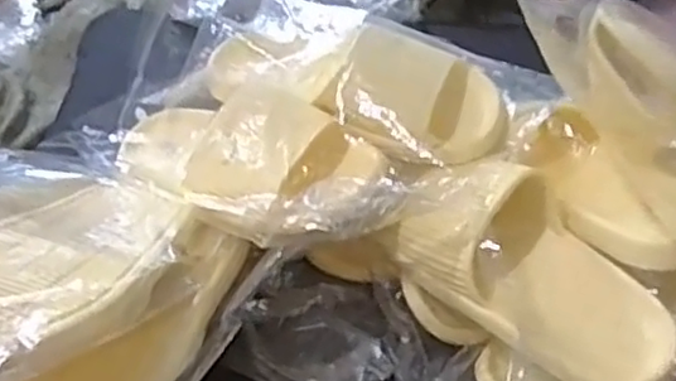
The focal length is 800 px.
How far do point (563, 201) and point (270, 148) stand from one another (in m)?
0.220

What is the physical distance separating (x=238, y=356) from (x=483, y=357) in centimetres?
18.0

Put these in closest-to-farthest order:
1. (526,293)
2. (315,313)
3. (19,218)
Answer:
(19,218), (526,293), (315,313)

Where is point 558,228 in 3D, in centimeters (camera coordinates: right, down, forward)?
(16.3, 2.8, 58.5)

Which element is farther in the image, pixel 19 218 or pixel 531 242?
pixel 531 242

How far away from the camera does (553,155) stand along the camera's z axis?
615 millimetres

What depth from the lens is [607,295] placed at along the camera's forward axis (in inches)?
21.62

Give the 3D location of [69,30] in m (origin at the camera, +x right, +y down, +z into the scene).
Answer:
(-0.386, -0.230, 1.170)

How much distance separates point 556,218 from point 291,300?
8.49 inches

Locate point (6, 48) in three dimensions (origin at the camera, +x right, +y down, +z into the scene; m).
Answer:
(-0.498, -0.213, 1.225)

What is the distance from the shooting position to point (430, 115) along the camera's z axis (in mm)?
590

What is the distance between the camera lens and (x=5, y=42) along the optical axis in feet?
4.107

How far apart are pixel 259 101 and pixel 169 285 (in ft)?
0.488

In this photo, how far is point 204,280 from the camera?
56.4cm

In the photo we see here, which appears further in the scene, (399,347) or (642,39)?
(399,347)

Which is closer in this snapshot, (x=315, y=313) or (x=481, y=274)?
(x=481, y=274)

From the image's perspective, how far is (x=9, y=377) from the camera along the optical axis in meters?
0.358

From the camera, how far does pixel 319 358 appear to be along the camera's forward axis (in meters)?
0.595

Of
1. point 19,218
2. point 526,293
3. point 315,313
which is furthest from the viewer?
point 315,313

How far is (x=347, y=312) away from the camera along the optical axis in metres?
0.622

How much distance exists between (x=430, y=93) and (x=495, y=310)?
6.56 inches

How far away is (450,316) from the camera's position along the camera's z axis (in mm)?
607

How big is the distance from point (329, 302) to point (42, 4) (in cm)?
93.1
